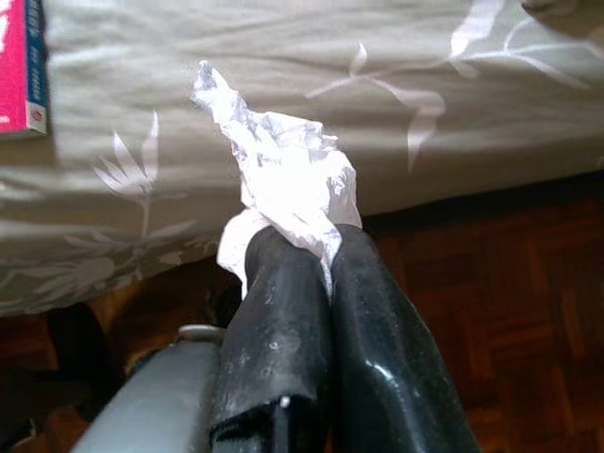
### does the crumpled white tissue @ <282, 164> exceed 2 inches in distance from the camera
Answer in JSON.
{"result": true}

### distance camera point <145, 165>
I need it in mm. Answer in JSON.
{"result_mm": 257}

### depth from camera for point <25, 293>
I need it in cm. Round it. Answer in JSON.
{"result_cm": 36}

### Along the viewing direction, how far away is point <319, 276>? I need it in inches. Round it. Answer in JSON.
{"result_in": 3}

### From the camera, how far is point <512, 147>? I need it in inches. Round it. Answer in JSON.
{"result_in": 12}

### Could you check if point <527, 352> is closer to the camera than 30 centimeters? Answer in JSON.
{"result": false}

